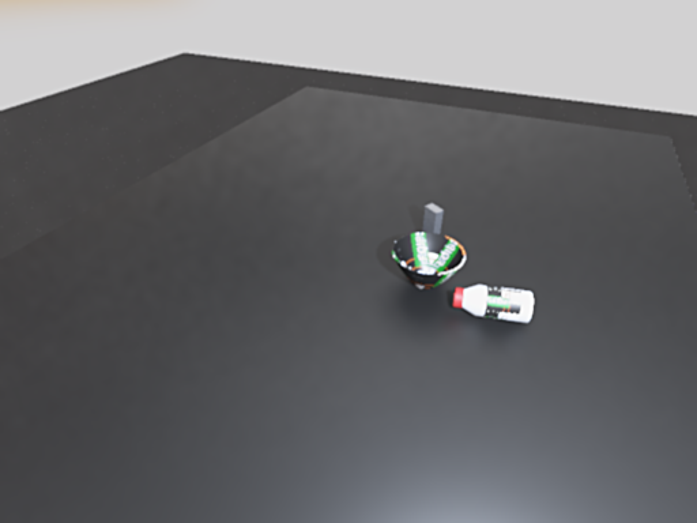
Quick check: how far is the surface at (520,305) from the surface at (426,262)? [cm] 18
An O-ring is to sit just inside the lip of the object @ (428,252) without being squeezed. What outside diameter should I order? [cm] 11
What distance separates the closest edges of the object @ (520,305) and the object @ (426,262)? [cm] 2
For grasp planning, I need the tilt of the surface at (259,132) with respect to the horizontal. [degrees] 0
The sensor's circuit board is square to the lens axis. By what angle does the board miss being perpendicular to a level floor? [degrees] 37
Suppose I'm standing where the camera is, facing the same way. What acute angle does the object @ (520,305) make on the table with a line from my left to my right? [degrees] 12
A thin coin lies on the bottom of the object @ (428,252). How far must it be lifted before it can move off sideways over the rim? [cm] 6
